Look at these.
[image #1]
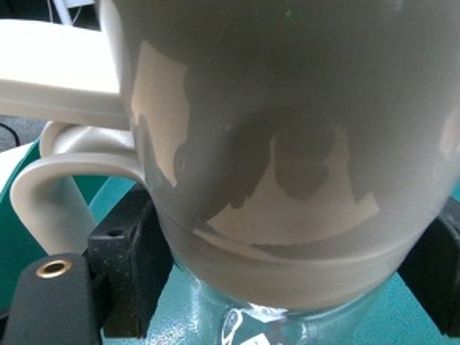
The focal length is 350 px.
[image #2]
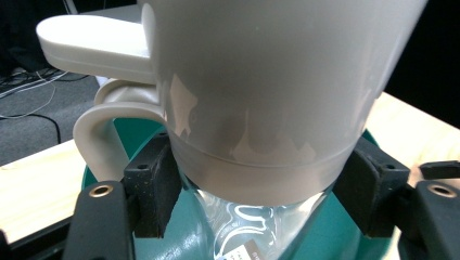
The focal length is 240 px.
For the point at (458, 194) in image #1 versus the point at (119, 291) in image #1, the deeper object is the point at (458, 194) in image #1.
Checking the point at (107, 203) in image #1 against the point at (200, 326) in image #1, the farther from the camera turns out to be the point at (107, 203) in image #1.
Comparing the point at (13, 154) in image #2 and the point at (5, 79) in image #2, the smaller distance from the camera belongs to the point at (13, 154) in image #2.
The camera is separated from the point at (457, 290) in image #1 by 65 millimetres.
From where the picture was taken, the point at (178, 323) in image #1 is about 173 millimetres away.
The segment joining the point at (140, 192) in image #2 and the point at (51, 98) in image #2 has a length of 1716 millimetres.
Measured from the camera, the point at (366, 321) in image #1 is 171 millimetres away.
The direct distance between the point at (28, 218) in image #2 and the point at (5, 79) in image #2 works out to 1677 millimetres.
